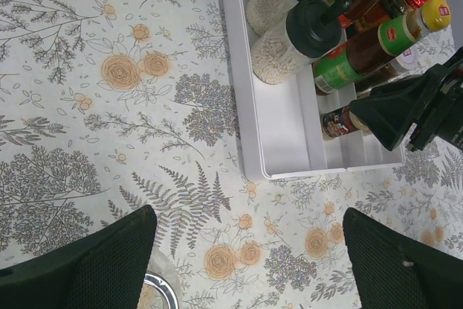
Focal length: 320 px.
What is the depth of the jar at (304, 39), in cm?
35.0
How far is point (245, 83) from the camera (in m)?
0.388
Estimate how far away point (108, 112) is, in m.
0.332
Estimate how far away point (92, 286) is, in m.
0.088
